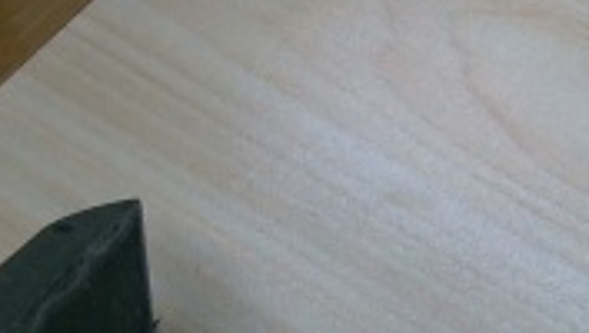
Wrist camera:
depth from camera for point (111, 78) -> 131 millimeters or so.
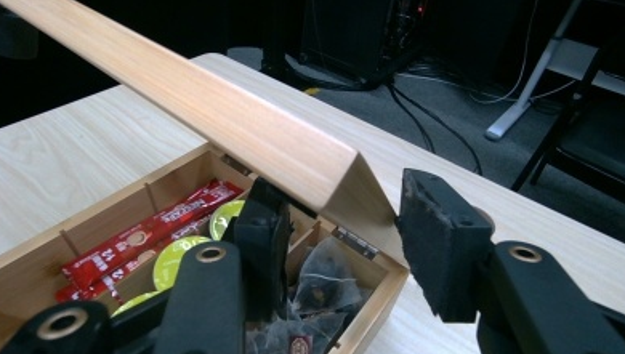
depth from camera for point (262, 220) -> 73 millimeters or so.
